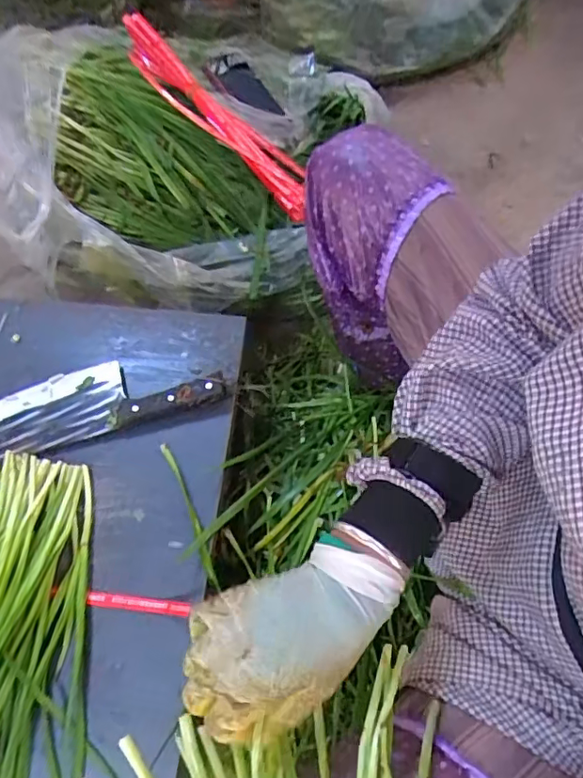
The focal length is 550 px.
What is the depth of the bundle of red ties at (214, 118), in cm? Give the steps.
Opposite edges: (125, 28), (305, 201)
Real size: about 37.8 cm
Apparent size = sqrt((305 - 125)^2 + (201 - 28)^2) = 250 px
Depth = focal length * real size / apparent size = 550 * 37.8 / 250 = 83.2 cm
